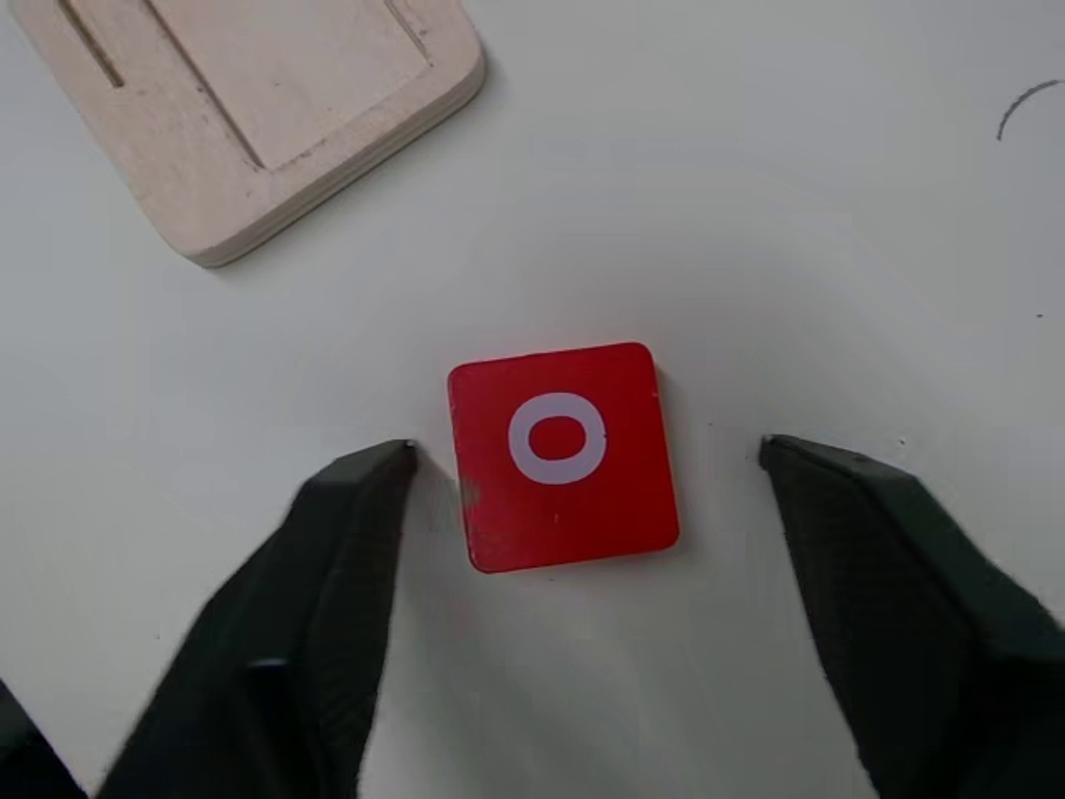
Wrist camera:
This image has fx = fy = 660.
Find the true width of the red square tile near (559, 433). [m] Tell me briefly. In reality, the red square tile near (559, 433) is 0.033 meters wide.
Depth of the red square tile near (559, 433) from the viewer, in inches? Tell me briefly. The estimated depth of the red square tile near (559, 433) from the camera is 4.1 inches.
